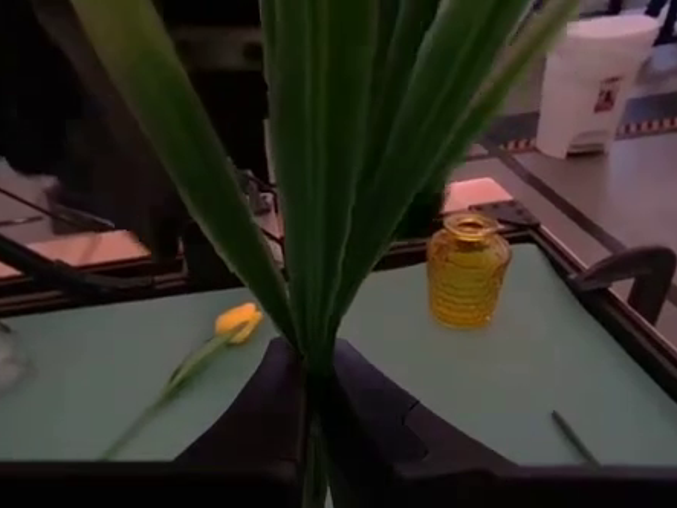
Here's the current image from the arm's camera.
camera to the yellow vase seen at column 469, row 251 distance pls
43.8 centimeters
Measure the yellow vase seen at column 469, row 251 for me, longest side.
10.7 centimeters
